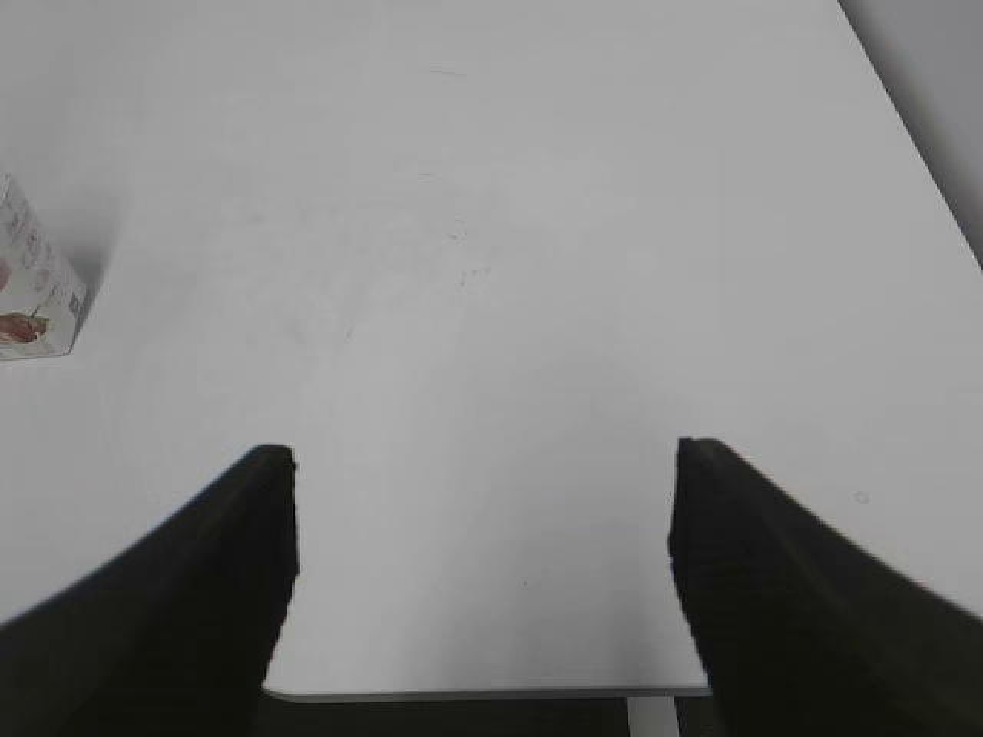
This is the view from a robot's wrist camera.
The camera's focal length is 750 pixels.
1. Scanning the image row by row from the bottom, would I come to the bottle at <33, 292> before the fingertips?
No.
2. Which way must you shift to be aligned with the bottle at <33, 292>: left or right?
Looks like left.
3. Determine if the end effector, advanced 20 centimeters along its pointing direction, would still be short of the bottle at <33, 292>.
Yes
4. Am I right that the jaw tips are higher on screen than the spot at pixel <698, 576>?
Yes.
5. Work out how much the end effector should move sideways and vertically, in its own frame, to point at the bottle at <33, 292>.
Shift 22.4 centimeters left and 6.3 centimeters down.
